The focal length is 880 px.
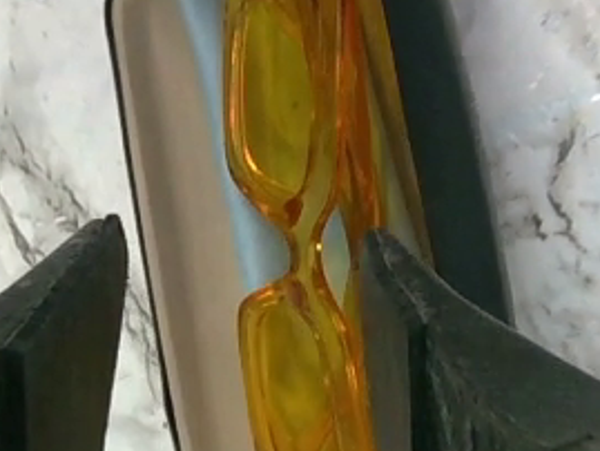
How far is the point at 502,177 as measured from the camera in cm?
23.1

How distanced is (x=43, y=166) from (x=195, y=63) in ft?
0.277

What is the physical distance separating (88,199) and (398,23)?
136 mm

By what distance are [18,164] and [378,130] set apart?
0.445 ft

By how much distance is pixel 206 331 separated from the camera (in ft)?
0.732

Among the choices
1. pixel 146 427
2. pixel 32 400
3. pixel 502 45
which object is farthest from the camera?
pixel 146 427

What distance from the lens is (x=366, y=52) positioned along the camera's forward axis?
196 mm

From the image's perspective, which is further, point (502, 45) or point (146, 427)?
point (146, 427)

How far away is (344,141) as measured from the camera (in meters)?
0.202

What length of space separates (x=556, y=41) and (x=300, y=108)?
0.072 meters

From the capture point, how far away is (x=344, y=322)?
0.210 m

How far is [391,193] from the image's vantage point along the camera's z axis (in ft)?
0.666

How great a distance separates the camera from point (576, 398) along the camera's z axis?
7.7 cm

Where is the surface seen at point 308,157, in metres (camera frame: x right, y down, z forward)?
(0.002, -0.016, 0.206)

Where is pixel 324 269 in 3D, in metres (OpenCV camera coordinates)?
(0.006, 0.010, 0.210)

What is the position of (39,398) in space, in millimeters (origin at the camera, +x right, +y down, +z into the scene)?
(-30, 20, 102)

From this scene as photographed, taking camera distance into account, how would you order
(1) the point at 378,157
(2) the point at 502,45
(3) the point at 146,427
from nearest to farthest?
1. (1) the point at 378,157
2. (2) the point at 502,45
3. (3) the point at 146,427

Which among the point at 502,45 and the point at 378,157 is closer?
the point at 378,157

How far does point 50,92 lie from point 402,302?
199 mm

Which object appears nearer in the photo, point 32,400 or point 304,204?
point 32,400

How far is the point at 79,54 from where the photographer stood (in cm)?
27.3

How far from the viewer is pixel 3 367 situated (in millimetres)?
90

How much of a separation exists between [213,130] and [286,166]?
2.4cm
